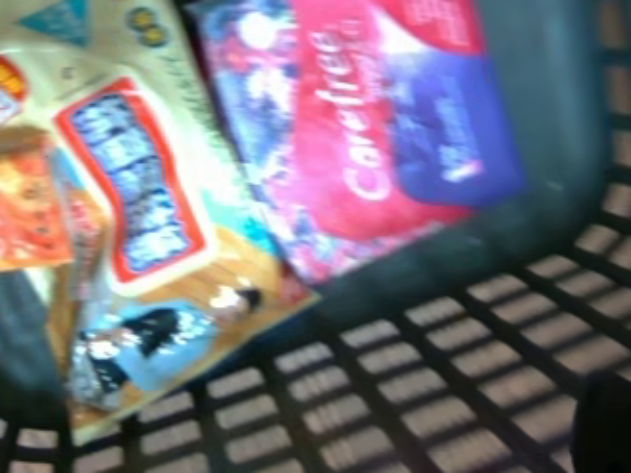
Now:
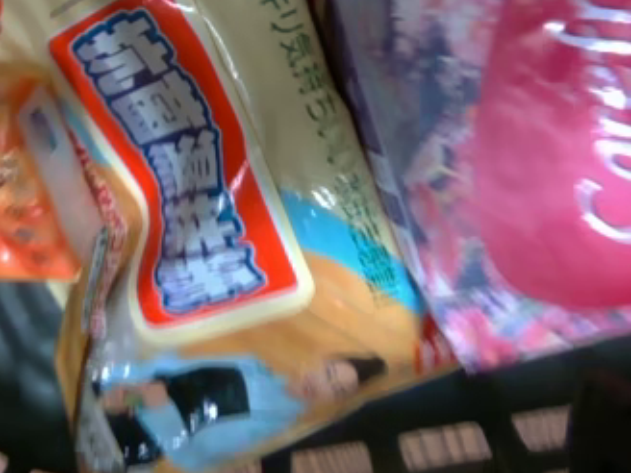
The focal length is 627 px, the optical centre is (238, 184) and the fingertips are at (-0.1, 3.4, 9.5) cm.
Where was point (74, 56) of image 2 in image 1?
[70, 122]
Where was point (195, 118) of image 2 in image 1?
[146, 152]
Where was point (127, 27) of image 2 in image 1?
[107, 103]
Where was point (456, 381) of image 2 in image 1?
[306, 318]
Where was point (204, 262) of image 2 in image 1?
[154, 235]
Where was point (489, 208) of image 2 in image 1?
[306, 187]
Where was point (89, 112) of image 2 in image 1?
[76, 155]
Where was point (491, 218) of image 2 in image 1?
[308, 192]
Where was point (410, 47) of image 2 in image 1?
[257, 105]
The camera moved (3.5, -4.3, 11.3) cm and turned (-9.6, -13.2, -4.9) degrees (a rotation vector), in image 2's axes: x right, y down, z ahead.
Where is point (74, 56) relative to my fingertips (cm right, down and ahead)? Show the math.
Same point in image 1: (70, 122)
Lens distortion: small
Corrected for the turn = (70, 122) rotated by (9.6, 13.2, 4.9) degrees = (226, 9)
Parallax in x = 226 - 74 = 152 px
Pixels from centre = 226 - 238 = -12 px
Depth = (focal length * move right - pixels from centre * move ahead) / parallax = (627 * 3.5 - (-12) * 11.3) / 152 = (2194.5 - (-135.6)) / 152 = 2330.1 / 152 = 15.3 cm
Right of the camera = (x - centre x) * depth / focal length = (74 - 238) * 15.3 / 627 = -4.0 cm
Down from the camera = (y - centre y) * depth / focal length = (56 - 184) * 15.3 / 627 = -3.1 cm
Offset = (right, down, depth) - fingertips = (-4.0, -3.1, 15.3) - (-0.1, 3.4, 9.5) = (-3.9, -6.5, 5.8) cm
Between the fingers? no
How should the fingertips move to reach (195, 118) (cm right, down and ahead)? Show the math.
Same point in image 1: (146, 152)
Lens distortion: small
Corrected for the turn = (146, 152) rotated by (9.6, 13.2, 4.9) degrees = (299, 43)
Parallax in x = 299 - 195 = 104 px
Pixels from centre = 299 - 238 = 61 px
Depth = (focal length * move right - pixels from centre * move ahead) / parallax = (627 * 3.5 - 61 * 11.3) / 104 = (2194.5 - 689.3) / 104 = 1505.2 / 104 = 14.5 cm
Right of the camera = (x - centre x) * depth / focal length = (195 - 238) * 14.5 / 627 = -1.0 cm
Down from the camera = (y - centre y) * depth / focal length = (118 - 184) * 14.5 / 627 = -1.5 cm
Offset = (right, down, depth) - fingertips = (-1.0, -1.5, 14.5) - (-0.1, 3.4, 9.5) = (-0.9, -4.9, 5.0) cm
Between the fingers? no
